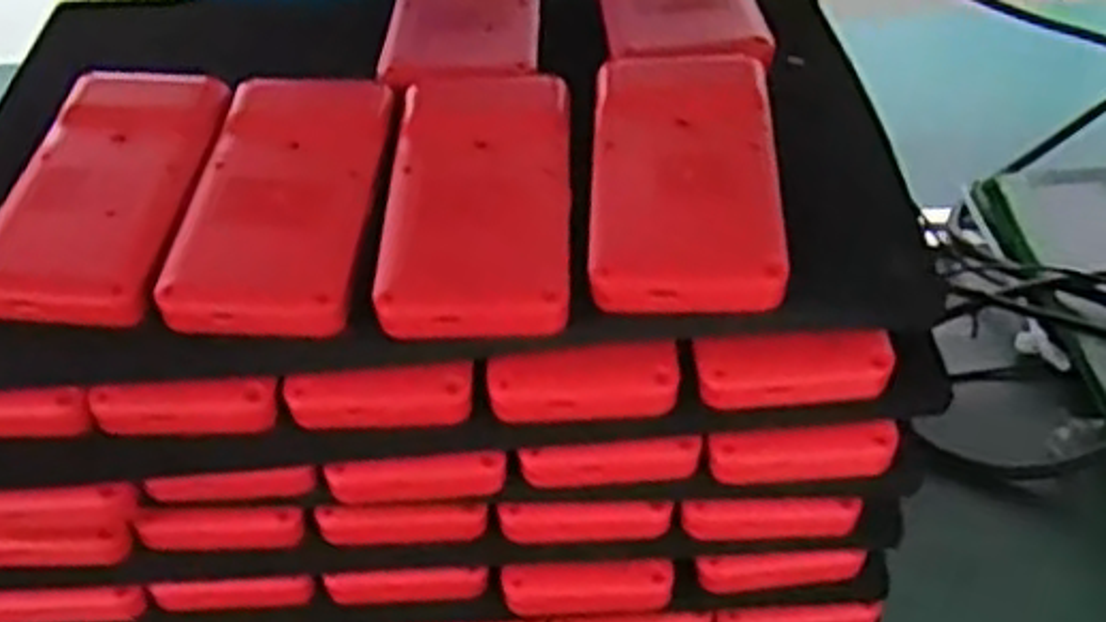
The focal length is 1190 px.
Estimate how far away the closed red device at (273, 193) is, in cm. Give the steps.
Opposite edges: (300, 79), (243, 335)
True span ≈ 9.3 cm
Span in the image = √((300 − 243)² + (335 − 79)²) = 262 px
Depth = focal length × true span / span in the image = 1190 × 9.3 / 262 = 42.2 cm
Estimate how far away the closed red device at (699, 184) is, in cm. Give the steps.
Opposite edges: (690, 55), (690, 312)
True span ≈ 8.9 cm
Span in the image = 312 − 55 = 257 px
Depth = focal length × true span / span in the image = 1190 × 8.9 / 257 = 41.2 cm
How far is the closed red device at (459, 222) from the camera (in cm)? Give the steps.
Opposite edges: (471, 77), (471, 338)
True span ≈ 9.1 cm
Span in the image = 338 − 77 = 261 px
Depth = focal length × true span / span in the image = 1190 × 9.1 / 261 = 41.5 cm
